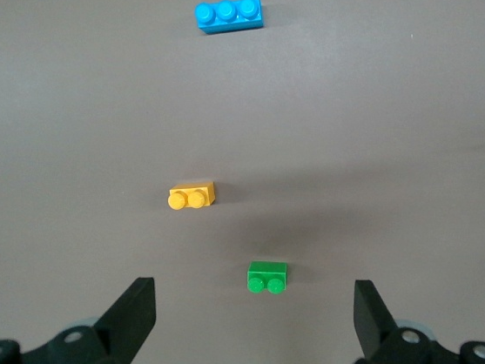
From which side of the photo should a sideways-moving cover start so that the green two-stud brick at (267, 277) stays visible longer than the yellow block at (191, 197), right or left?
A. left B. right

A. left

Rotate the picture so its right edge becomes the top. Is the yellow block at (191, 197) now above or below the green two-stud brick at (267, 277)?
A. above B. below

B. below

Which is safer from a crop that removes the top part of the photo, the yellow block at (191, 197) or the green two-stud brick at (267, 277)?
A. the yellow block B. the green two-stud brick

B. the green two-stud brick

